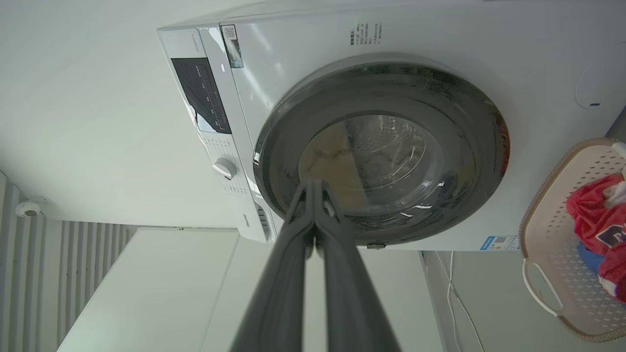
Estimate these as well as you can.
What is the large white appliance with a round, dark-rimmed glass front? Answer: It is a front-loading laundry machine, such as a washing machine.
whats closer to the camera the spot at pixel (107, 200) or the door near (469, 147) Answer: The door near (469, 147)
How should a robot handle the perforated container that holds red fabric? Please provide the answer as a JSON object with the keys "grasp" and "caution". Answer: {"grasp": "Grip the container firmly by its rim or handle opening", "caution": "Keep it level so that the fabric does not spill out"}
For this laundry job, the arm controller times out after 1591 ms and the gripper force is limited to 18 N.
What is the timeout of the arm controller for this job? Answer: The arm controller times out after 1591 ms.
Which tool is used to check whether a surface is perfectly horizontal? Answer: A spirit level
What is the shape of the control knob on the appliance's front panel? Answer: Round
